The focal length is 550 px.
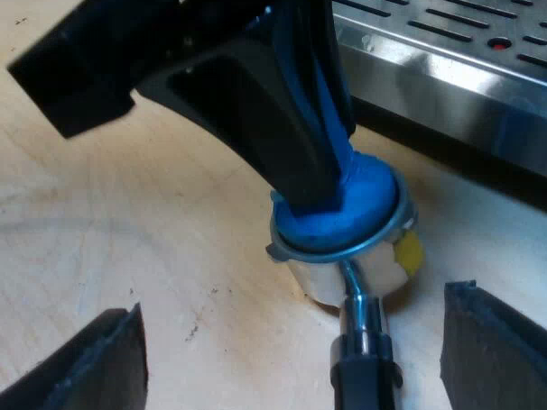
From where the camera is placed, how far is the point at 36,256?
0.945 feet

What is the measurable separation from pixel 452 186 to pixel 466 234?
0.033m

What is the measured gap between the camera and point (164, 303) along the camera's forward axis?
0.835 ft

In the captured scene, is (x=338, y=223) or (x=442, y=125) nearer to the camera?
(x=338, y=223)

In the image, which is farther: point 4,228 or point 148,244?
point 4,228

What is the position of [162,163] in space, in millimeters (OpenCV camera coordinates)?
(-65, -25, 328)

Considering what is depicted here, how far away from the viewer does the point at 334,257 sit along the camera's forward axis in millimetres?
208

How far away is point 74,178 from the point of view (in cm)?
32.9

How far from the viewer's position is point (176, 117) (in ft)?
1.178

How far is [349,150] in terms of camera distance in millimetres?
215

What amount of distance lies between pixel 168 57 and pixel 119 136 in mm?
219

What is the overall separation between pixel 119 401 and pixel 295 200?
124mm

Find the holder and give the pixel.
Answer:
(347, 276)

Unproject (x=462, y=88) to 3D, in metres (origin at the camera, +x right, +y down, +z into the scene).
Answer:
(0.087, -0.054, 0.255)

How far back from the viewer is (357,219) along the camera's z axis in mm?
205

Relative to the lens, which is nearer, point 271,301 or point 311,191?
point 311,191

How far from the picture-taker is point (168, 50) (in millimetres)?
146
